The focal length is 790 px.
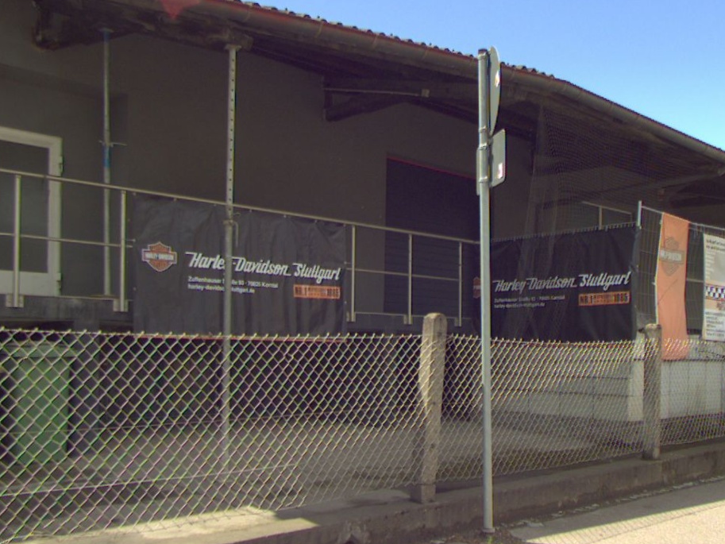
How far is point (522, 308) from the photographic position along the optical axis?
33.1 feet

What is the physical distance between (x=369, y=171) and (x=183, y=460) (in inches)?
242

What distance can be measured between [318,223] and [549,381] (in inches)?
142

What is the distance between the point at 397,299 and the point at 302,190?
2.65 meters

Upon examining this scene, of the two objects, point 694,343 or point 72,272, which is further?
point 694,343

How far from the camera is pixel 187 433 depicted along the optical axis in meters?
8.97

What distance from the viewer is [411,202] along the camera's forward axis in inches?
523

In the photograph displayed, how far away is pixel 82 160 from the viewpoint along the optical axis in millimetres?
9817

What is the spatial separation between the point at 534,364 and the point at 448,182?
452 cm

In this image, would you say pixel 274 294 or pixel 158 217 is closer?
pixel 158 217

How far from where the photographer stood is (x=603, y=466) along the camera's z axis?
6807 millimetres

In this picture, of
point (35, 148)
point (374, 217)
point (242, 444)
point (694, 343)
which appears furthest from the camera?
point (374, 217)

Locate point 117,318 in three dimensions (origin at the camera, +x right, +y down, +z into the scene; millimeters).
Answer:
(-2396, 439, 7715)

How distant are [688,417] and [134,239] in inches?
285

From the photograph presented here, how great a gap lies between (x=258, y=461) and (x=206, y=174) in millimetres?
4390

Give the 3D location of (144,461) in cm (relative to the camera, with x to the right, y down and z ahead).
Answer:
(-202, 168, 717)

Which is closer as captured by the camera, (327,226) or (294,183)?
(327,226)

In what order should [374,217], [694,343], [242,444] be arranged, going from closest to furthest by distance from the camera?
1. [242,444]
2. [694,343]
3. [374,217]

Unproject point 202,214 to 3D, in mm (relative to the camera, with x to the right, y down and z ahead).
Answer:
(-1684, -577, 8357)

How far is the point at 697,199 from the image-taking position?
57.8 ft

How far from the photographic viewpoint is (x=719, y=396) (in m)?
10.7

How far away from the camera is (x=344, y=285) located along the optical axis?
31.4ft

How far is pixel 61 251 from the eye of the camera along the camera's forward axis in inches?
375
